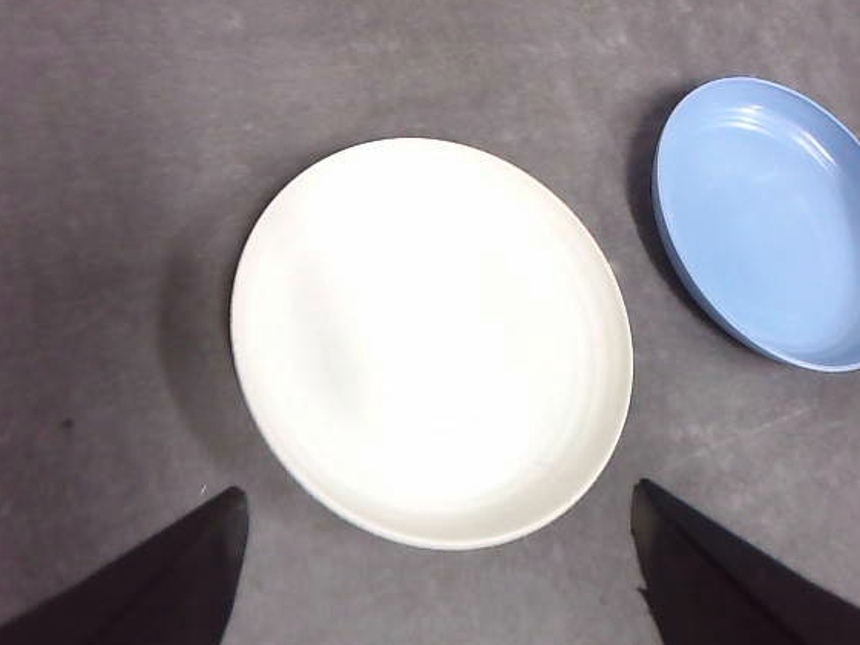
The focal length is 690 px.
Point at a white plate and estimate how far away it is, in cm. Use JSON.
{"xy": [433, 342], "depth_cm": 35.0}
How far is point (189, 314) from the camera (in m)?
0.319
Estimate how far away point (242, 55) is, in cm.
36.8
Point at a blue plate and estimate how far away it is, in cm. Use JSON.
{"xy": [785, 221], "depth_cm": 46.8}
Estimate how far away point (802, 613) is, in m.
0.079
